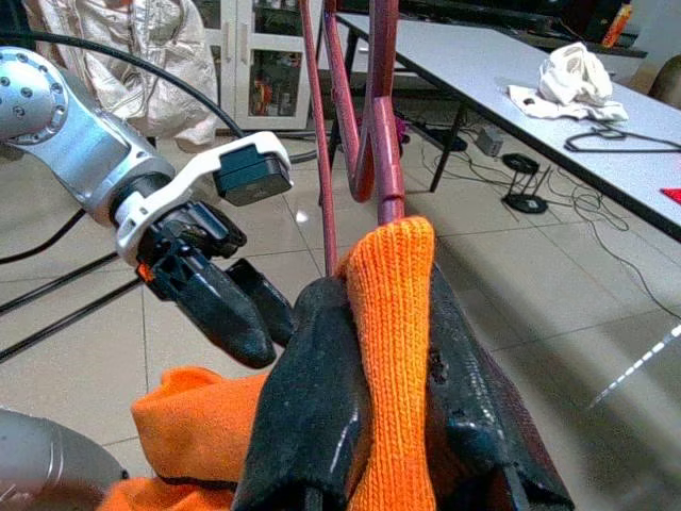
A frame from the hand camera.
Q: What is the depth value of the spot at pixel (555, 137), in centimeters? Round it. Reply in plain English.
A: From the lens, the spot at pixel (555, 137) is about 82 cm away.
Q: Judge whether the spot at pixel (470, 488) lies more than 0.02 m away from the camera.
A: Yes
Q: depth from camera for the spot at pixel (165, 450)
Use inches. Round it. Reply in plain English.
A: Looking through the camera, the spot at pixel (165, 450) is about 6 in away.
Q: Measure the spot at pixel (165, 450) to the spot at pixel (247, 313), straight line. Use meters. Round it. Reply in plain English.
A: The Euclidean distance from the spot at pixel (165, 450) to the spot at pixel (247, 313) measures 0.07 m.
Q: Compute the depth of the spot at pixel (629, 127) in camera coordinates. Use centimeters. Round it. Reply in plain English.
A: The depth of the spot at pixel (629, 127) is 93 cm.
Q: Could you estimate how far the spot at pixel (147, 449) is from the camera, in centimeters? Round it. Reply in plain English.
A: The spot at pixel (147, 449) has a depth from the camera of 17 cm.
